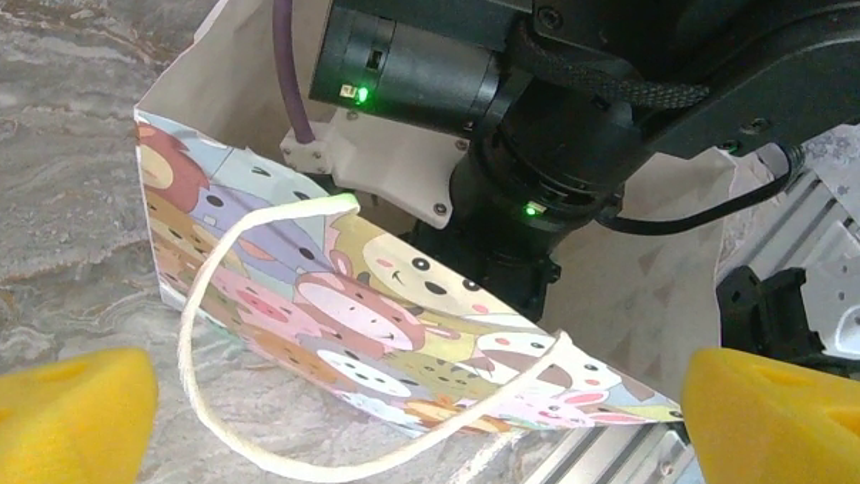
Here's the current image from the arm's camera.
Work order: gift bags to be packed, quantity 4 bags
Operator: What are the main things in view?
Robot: Paper bag, black robot arm, yellow gripper fingers
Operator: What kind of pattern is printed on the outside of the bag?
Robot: Cartoon animals
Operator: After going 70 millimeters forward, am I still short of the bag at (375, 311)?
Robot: yes
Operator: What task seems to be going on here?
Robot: Robot arm reaching into a bag
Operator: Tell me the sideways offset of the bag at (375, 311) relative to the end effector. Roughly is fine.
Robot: left 16 millimeters
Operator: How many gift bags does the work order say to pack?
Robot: 4 bags
